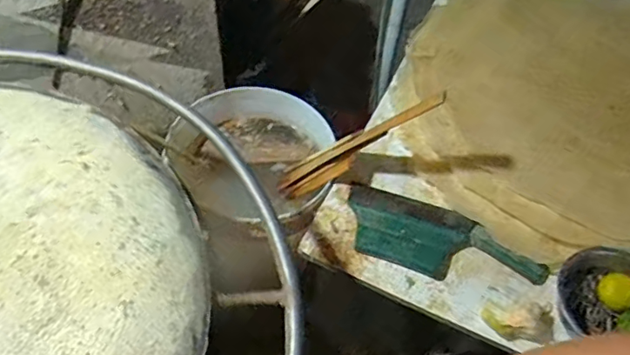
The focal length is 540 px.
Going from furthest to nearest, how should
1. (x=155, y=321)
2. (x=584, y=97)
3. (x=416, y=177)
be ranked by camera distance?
(x=584, y=97) > (x=416, y=177) > (x=155, y=321)

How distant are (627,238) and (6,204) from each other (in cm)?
83.2

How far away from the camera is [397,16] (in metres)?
1.439

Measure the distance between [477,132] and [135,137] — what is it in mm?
554

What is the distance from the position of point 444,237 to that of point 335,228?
16.5 cm

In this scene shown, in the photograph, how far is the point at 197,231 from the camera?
1.935ft

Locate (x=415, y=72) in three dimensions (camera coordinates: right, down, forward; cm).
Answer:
(18.3, -19.1, 98.5)

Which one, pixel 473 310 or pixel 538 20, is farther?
pixel 538 20

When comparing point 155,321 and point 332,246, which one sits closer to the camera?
point 155,321

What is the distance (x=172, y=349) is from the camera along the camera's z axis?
515 millimetres

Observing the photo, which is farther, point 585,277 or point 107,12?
point 107,12

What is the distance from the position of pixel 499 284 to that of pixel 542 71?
454mm

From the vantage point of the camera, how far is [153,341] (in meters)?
0.519

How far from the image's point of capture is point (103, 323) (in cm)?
52.5

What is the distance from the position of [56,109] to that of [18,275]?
225 mm

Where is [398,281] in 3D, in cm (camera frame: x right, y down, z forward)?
(11.9, 14.9, 77.3)

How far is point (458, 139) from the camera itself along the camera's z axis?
0.906m

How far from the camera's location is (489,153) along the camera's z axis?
903 mm

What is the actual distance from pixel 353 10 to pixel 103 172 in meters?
1.084

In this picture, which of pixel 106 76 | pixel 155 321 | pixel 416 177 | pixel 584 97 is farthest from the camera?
pixel 584 97

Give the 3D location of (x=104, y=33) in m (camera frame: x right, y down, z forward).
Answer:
(-0.370, -0.253, 0.950)

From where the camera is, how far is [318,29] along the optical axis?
58.30 inches

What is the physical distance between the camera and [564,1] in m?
1.098
